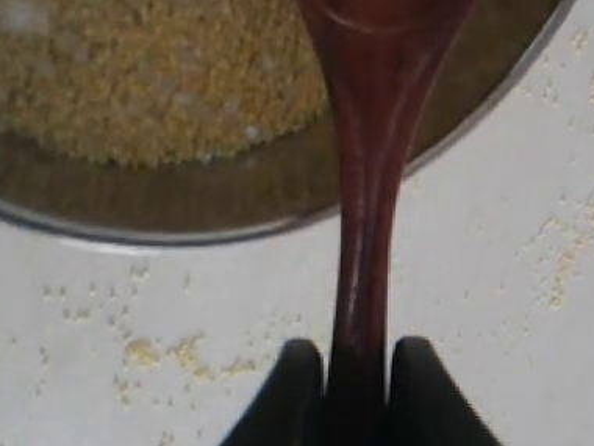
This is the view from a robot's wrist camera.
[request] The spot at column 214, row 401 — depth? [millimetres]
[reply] Somewhere near 246 millimetres.
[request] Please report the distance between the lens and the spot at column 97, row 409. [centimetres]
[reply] 22.9 centimetres.
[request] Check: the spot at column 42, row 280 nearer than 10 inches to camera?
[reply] Yes.
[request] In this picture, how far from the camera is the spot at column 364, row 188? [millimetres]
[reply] 107 millimetres from the camera.
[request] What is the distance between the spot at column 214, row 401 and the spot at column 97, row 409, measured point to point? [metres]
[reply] Best guess: 0.035 metres.
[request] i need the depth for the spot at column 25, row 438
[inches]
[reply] That's 8.8 inches.
